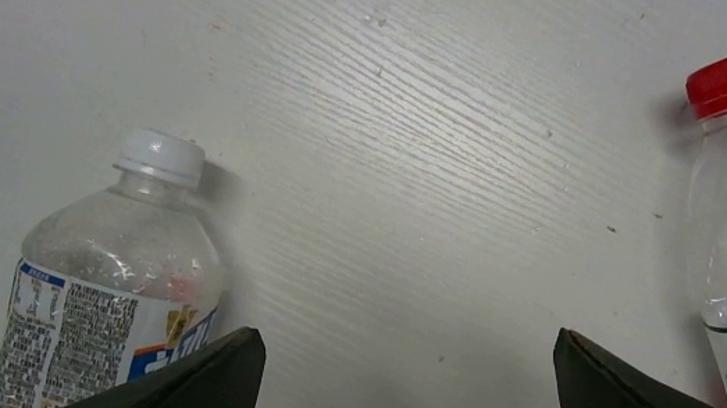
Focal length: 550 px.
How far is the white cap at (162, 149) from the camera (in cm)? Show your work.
Physical size ≈ 1.7 cm
Opposite edges: (155, 177), (167, 134)
Apparent size = √((167 − 155)² + (177 − 134)²) = 45 px
Depth = focal length × physical size ÷ apparent size = 550 × 1.7 ÷ 45 = 20.8 cm
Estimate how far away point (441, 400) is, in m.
0.257
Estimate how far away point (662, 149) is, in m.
0.246
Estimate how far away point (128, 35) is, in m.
0.246
